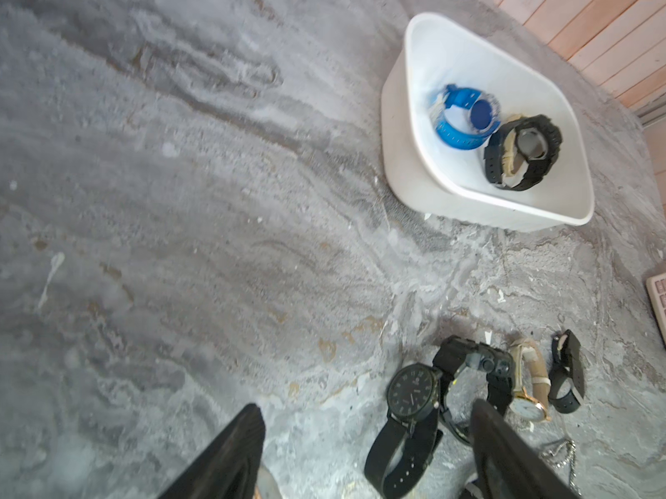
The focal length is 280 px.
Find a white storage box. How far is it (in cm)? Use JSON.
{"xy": [438, 182], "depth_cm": 20.5}
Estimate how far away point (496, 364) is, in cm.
20.9
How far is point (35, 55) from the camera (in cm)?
16.4
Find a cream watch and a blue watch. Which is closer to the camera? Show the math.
Cream watch: pixel (530, 406), depth ≈ 25.2 cm
Blue watch: pixel (471, 99), depth ≈ 30.7 cm
Depths: 25.2 < 30.7
Answer: cream watch
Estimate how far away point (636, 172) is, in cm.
54.9
